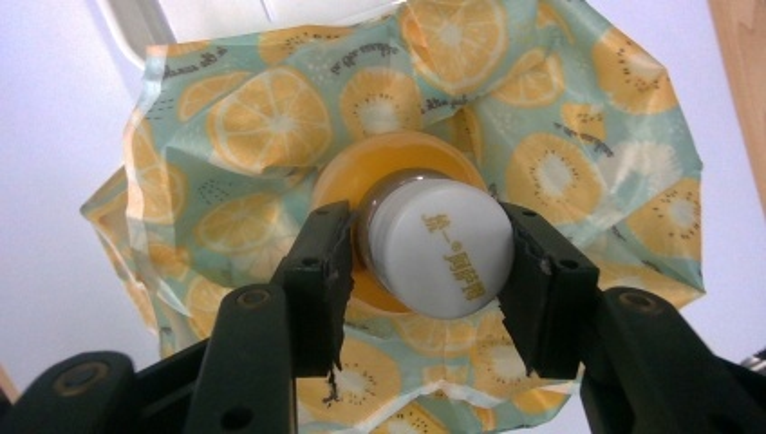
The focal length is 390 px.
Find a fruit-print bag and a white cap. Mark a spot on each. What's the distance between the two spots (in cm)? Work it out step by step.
Fruit-print bag: pixel (517, 76), depth ≈ 20.6 cm
White cap: pixel (439, 225), depth ≈ 8.8 cm
Difference in the image plane ≈ 9.5 cm
Depth difference = 20.6 - 8.8 = 11.8 cm
Straight-line distance = sqrt(difference in the image plane^2 + depth difference^2) = sqrt(9.5^2 + 11.8^2) = 15.1 cm
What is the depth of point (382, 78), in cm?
17.8
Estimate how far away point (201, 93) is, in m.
0.157
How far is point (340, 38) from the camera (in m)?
0.165
